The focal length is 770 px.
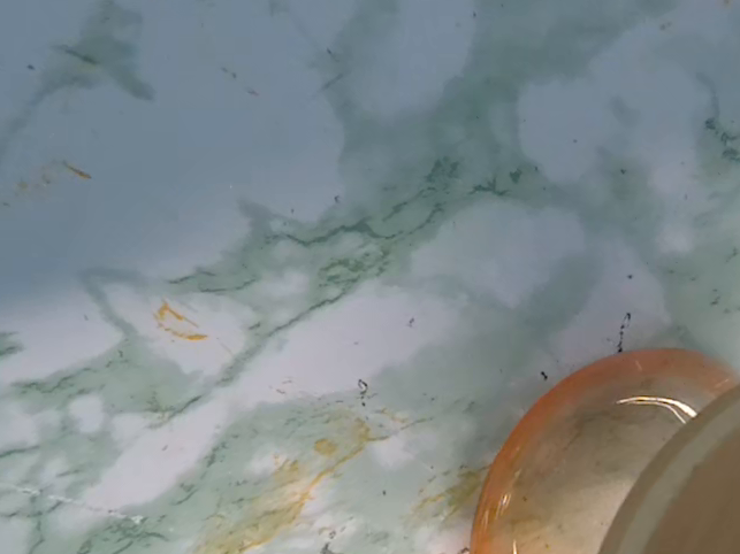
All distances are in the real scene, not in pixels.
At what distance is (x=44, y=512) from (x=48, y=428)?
0.019 metres

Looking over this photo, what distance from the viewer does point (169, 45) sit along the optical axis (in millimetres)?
200

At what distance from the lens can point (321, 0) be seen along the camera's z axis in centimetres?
20.4

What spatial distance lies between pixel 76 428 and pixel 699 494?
0.485ft

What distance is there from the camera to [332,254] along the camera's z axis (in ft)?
0.670

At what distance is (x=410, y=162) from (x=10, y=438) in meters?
0.113

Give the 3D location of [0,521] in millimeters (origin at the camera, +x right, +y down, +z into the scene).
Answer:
(-84, 55, 197)

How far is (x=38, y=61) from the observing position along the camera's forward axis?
0.197 m

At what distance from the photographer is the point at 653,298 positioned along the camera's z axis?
214 millimetres

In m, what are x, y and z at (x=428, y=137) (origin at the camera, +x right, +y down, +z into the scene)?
(0.017, -0.033, 0.206)

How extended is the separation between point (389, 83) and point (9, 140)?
0.087m

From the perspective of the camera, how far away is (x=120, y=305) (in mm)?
199

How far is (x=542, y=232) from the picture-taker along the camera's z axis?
8.26 inches

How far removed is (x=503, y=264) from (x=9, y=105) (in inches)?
4.70

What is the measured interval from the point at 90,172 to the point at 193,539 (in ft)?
0.281

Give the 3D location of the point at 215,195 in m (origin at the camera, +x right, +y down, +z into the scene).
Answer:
(-0.034, -0.017, 0.201)

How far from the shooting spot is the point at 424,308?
20.6 cm

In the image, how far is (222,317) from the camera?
0.202 m
